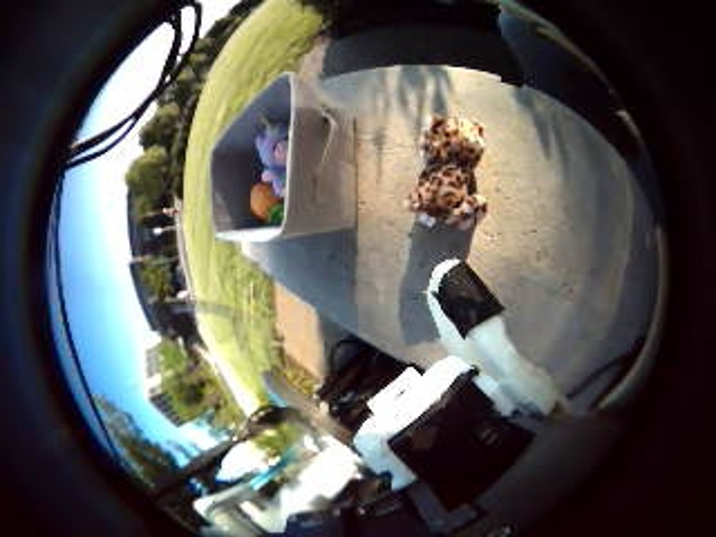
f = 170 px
Operator: Answer this for the image: point column 491, row 191 closer to the camera than point column 401, row 200?
Robot: yes
Operator: distance camera point column 379, row 189
A rough figure will do. Use a full sentence.
Robot: The depth of point column 379, row 189 is 273 millimetres.
Operator: What depth does the camera see point column 370, row 195 at? A rough figure will do. Use a full sentence.
Robot: Looking through the camera, point column 370, row 195 is about 285 millimetres away.
Operator: Are the camera and point column 341, row 274 separated by more than 200 millimetres?
Robot: yes
Operator: Quick one: point column 424, row 368 or point column 388, row 124, which is farther out from the camera? Use a full sentence.
Robot: Of the pair point column 388, row 124 and point column 424, row 368, the one farther out is point column 424, row 368.
Operator: Please estimate how far point column 401, row 200 lies from point column 379, row 189. A rough figure will do. Use a full sentence.
Robot: Between point column 401, row 200 and point column 379, row 189, the distance is 45 millimetres.
